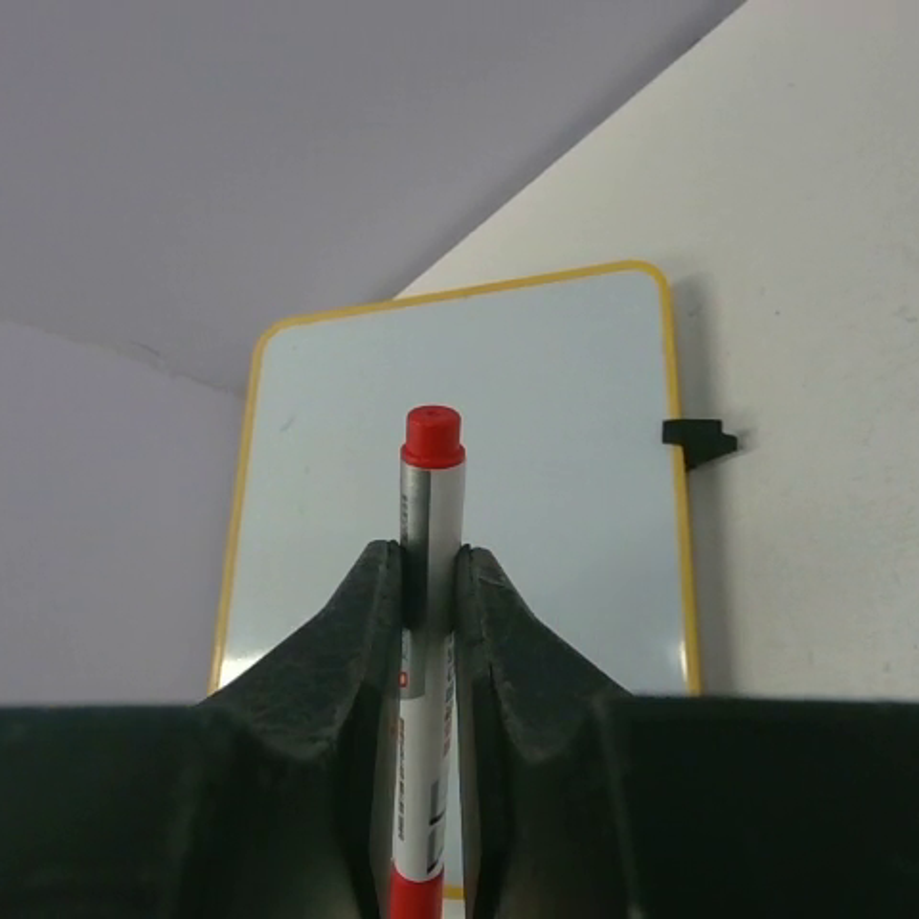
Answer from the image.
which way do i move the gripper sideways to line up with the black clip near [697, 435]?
Right
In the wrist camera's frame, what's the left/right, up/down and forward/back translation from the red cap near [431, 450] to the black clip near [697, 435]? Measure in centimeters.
Right by 13.6 centimetres; up by 1.1 centimetres; forward by 31.1 centimetres
